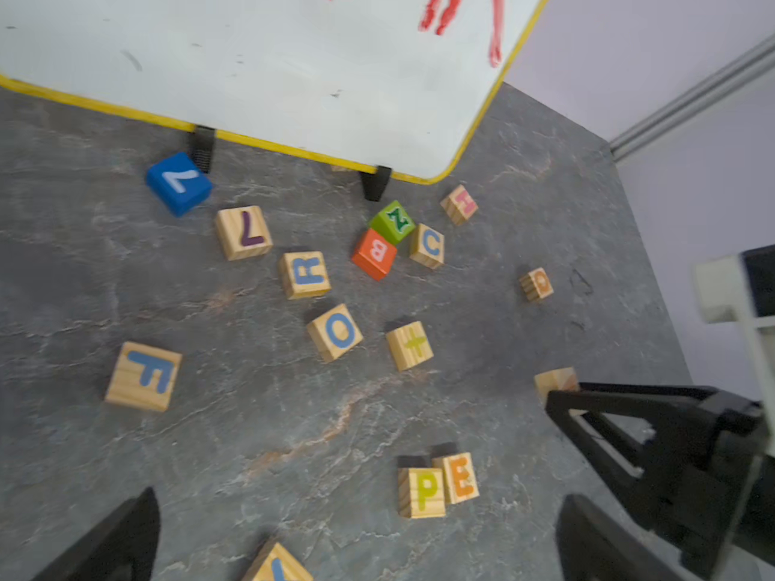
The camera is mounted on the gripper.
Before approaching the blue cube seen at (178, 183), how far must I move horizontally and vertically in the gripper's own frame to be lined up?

11 cm left / 3 cm up.

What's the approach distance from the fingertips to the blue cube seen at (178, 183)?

21 cm.

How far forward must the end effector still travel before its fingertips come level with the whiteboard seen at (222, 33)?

23 cm.

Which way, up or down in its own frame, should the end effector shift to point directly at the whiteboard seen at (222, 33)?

Up.

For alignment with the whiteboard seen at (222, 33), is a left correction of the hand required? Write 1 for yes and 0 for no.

1

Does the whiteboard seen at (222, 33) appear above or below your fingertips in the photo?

Above.

